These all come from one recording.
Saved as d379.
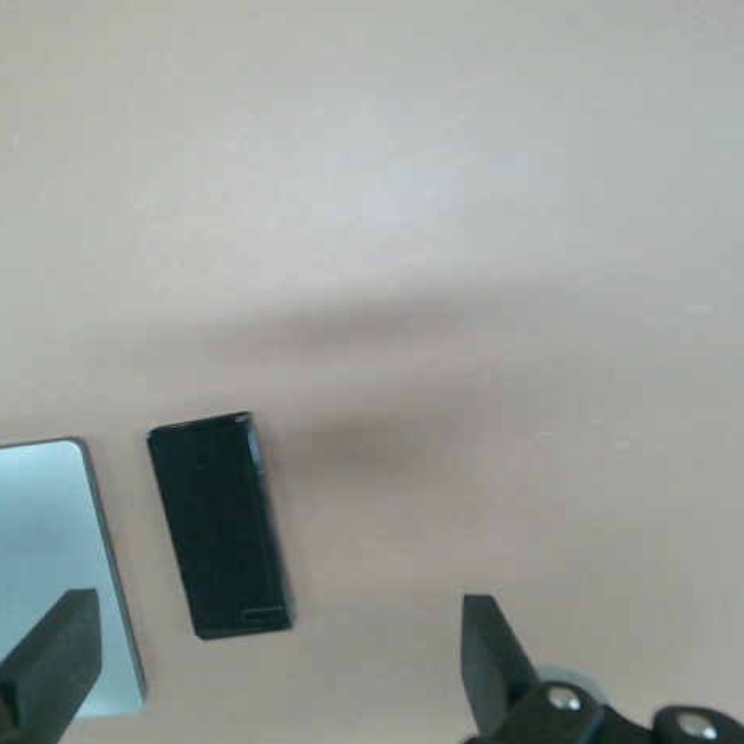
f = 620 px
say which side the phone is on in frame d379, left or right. left
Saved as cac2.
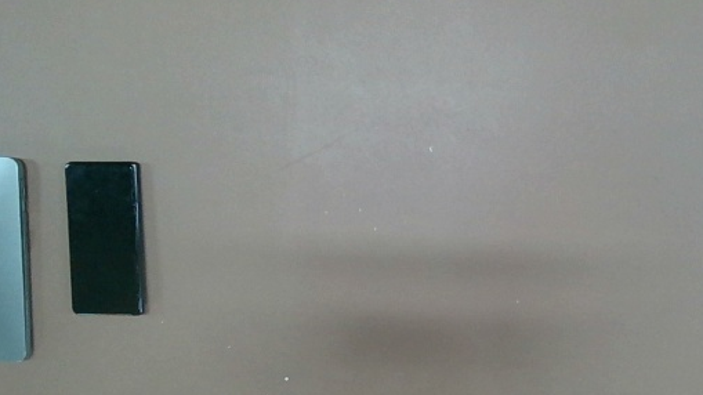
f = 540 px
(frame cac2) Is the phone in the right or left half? left
